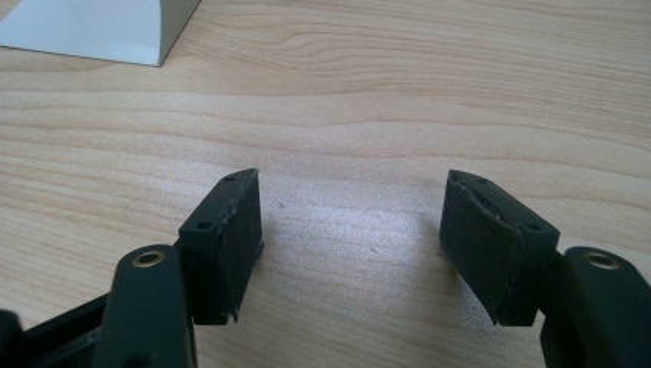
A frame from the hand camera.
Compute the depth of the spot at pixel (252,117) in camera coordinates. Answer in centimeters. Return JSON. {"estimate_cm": 13.1}
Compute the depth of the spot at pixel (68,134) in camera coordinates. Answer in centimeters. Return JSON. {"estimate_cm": 12.7}
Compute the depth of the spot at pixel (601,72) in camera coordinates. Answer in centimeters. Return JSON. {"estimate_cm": 14.6}
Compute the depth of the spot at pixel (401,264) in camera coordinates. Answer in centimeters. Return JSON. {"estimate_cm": 10.4}
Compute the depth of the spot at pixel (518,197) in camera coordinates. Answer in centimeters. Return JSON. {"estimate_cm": 11.6}
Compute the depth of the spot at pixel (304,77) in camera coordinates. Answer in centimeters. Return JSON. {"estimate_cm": 14.2}
